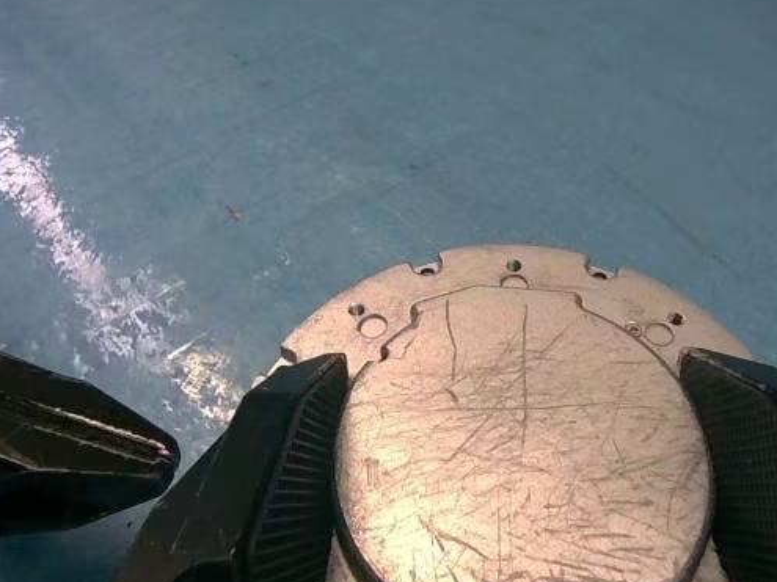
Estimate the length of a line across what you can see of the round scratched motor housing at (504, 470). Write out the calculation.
True size ≈ 5.4 cm
Edges: (336, 482), (707, 456)
Size in the image = √((707 − 336)² + (482 − 456)²) = 372 px
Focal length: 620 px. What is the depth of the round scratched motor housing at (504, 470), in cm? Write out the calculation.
Depth = focal length × true size / size in the image = 620 × 5.4 / 372 = 9.0 cm
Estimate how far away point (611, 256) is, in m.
0.184
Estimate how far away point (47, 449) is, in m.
0.095
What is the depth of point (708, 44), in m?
0.265
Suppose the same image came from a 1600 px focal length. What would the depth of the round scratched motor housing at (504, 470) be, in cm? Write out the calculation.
Depth = focal length × true size / size in the image = 1600 × 5.4 / 372 = 23.2 cm
